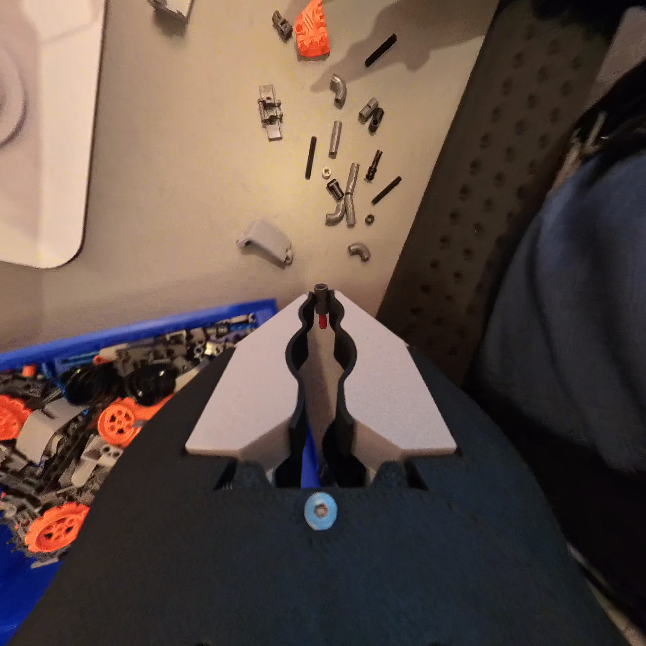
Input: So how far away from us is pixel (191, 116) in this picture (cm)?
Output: 21.2 cm
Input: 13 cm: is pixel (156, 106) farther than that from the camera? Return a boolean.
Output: true
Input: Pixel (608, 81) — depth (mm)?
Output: 224 mm
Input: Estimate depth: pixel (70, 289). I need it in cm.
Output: 22.1 cm
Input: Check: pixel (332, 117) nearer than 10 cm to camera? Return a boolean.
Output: false
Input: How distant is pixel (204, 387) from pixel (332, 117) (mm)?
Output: 241 mm
